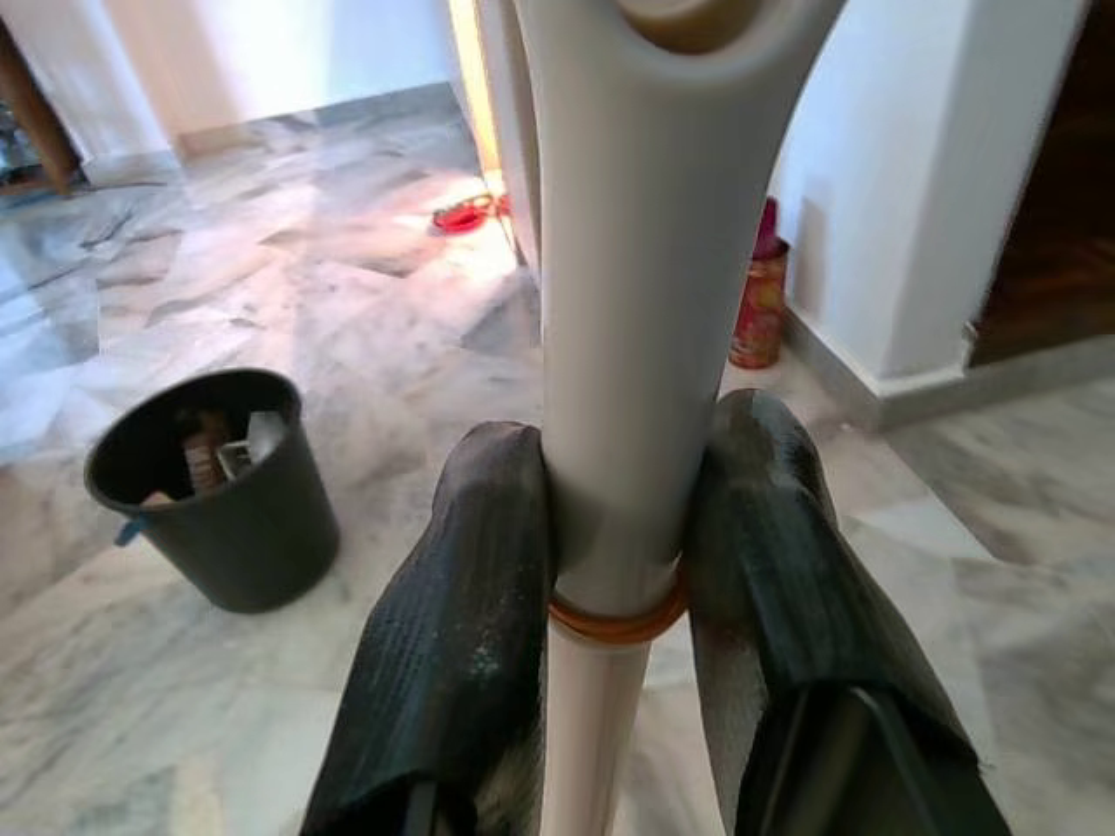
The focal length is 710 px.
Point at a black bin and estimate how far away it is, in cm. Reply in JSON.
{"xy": [253, 540], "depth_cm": 88.7}
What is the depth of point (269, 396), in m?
0.989
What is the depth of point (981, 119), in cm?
80.6
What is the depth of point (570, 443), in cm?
8.1
